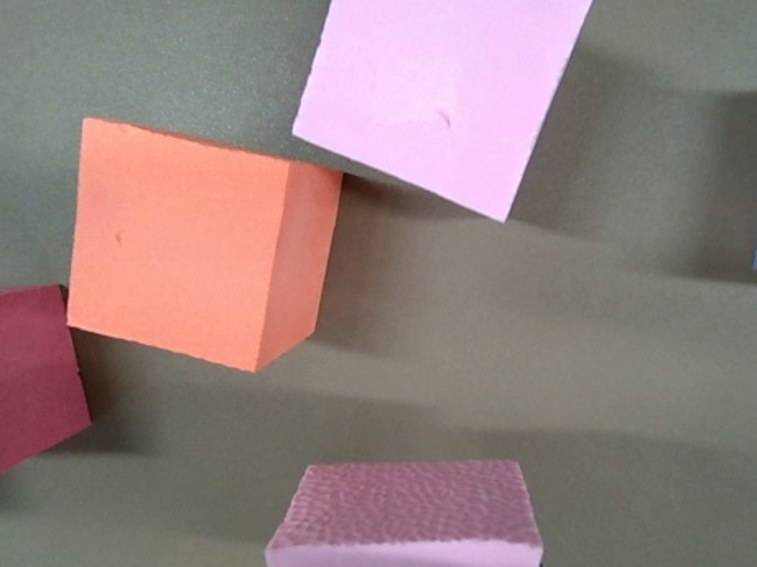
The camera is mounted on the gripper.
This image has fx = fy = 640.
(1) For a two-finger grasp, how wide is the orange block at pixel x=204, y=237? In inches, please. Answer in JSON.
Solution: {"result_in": 3}
